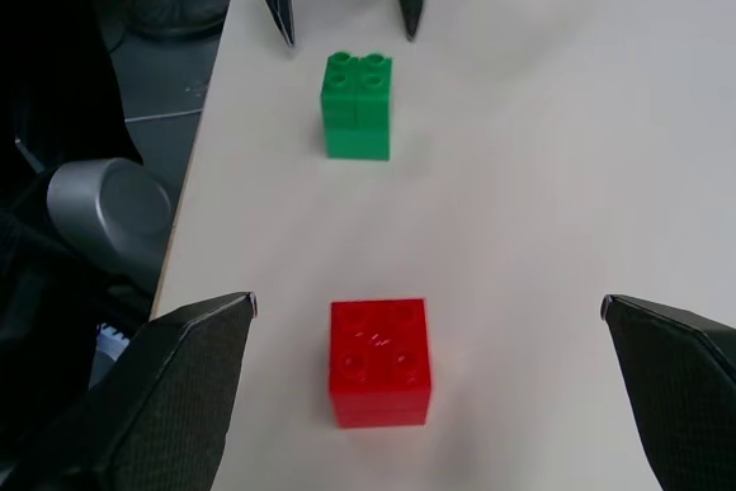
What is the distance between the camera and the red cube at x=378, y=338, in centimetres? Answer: 15.1 cm
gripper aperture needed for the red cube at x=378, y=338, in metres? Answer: 0.029 m
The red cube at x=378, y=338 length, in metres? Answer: 0.042 m
